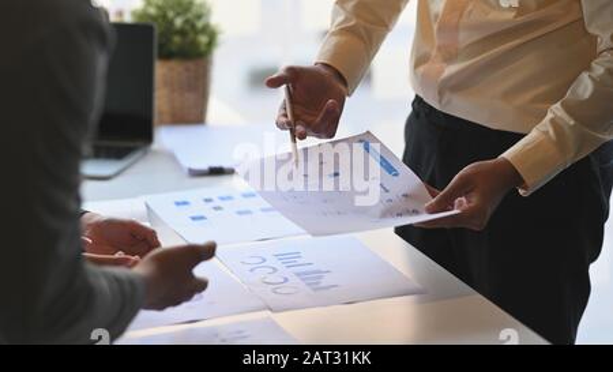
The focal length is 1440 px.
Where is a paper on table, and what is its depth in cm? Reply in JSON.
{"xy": [342, 187], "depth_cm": 216.4}
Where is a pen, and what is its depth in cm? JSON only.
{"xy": [293, 123], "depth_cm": 234.0}
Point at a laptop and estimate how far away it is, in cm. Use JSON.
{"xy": [126, 104], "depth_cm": 293.1}
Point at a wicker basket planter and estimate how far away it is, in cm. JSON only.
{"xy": [181, 90], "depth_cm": 305.7}
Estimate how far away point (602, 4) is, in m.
2.153
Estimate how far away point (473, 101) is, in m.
2.316
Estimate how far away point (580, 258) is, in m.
2.273
